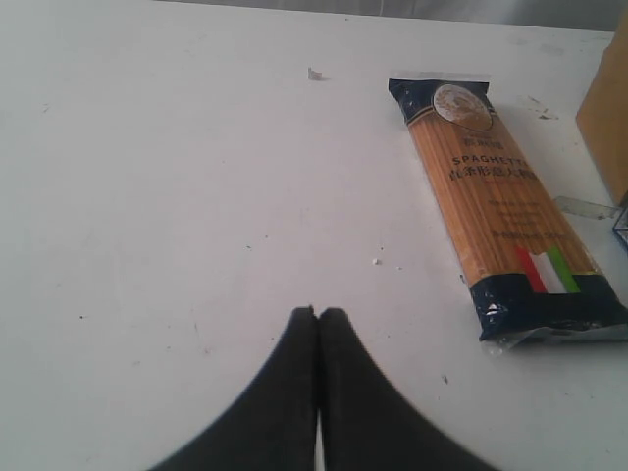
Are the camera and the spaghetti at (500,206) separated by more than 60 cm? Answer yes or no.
No.

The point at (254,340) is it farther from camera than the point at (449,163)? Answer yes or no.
No.

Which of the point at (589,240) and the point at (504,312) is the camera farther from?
The point at (589,240).

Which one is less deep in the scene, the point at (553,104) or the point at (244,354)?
The point at (244,354).

